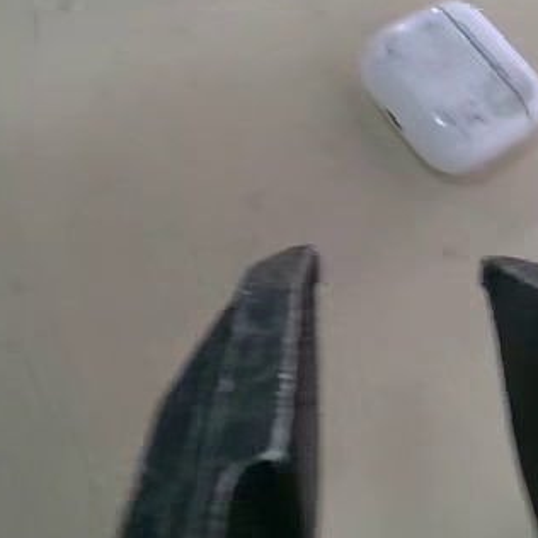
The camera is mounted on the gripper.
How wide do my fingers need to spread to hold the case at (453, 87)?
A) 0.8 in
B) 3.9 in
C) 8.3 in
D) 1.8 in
D
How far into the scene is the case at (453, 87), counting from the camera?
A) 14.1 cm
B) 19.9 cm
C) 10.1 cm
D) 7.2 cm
B
